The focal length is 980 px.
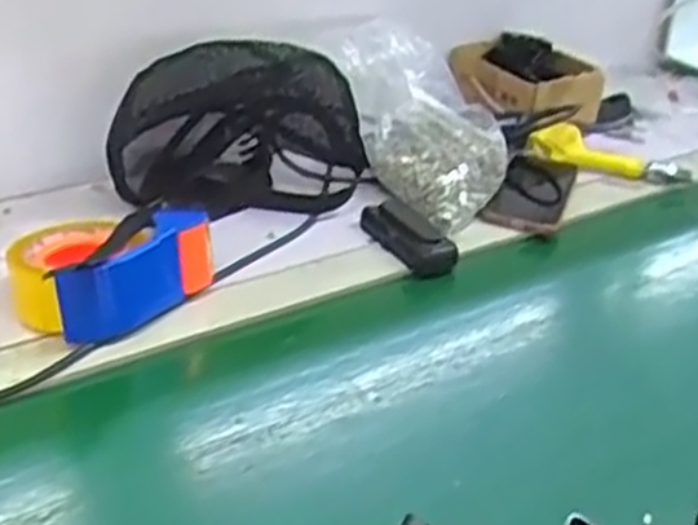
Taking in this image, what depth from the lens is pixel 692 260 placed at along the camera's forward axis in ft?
3.06

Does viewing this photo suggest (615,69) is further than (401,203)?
Yes

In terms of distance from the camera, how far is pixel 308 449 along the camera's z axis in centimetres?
68.4

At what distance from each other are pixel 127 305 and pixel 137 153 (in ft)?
0.71

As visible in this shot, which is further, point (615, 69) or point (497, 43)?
point (615, 69)

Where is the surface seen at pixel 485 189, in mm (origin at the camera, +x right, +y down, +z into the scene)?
(137, -73, 981)

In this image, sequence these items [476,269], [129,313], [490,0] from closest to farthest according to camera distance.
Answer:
[129,313] < [476,269] < [490,0]

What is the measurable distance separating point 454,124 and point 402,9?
829 millimetres

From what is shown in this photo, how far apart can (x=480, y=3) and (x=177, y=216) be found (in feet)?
3.39

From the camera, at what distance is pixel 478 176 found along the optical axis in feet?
3.21

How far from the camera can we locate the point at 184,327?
2.617 ft

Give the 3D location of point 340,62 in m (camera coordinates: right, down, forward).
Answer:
(-0.008, -0.197, 0.966)

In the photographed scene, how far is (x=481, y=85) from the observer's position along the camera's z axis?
119.1 centimetres

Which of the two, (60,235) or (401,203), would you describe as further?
(401,203)

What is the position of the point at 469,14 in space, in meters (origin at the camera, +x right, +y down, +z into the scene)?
(0.211, -0.433, 1.707)

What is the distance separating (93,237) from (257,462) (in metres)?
0.24

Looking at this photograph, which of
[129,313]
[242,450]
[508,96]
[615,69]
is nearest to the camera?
[242,450]

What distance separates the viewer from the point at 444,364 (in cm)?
77.7

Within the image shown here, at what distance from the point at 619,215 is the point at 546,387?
0.20 m

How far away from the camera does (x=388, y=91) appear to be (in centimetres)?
99.1

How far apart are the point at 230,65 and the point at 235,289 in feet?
0.71

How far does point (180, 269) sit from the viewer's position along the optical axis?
783 millimetres

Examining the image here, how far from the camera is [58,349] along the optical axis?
73.7 cm
